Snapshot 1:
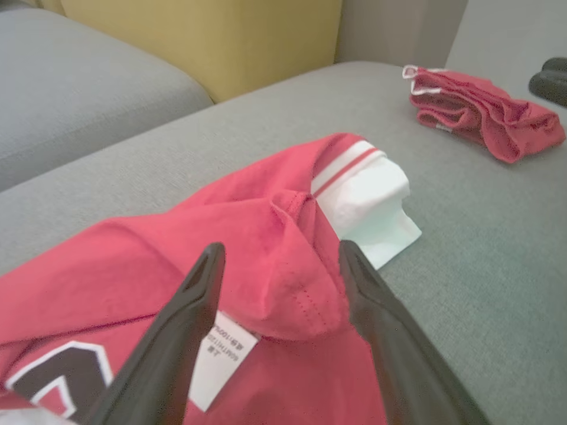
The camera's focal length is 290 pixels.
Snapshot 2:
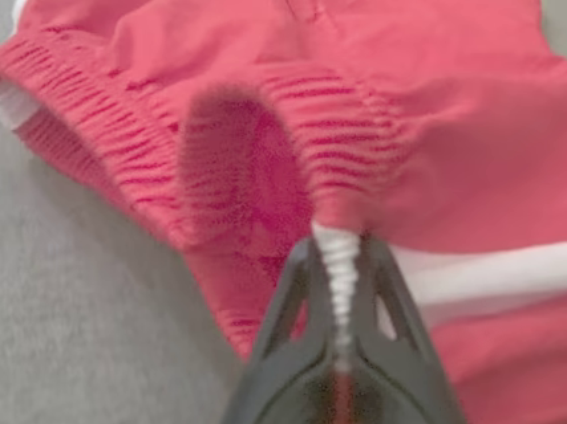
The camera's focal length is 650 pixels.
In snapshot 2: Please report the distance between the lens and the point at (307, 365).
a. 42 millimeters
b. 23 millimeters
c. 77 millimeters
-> c
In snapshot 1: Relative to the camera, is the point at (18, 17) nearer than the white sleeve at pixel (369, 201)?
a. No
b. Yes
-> a
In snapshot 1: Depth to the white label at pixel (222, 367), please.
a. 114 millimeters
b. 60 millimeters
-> a
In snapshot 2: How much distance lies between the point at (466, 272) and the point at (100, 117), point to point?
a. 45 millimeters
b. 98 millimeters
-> b
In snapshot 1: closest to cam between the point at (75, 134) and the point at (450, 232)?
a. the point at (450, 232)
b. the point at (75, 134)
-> a
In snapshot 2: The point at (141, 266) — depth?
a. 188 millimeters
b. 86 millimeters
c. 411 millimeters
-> a
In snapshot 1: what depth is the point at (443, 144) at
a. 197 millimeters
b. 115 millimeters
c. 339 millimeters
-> c
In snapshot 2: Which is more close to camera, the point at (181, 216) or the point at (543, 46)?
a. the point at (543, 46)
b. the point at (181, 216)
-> b
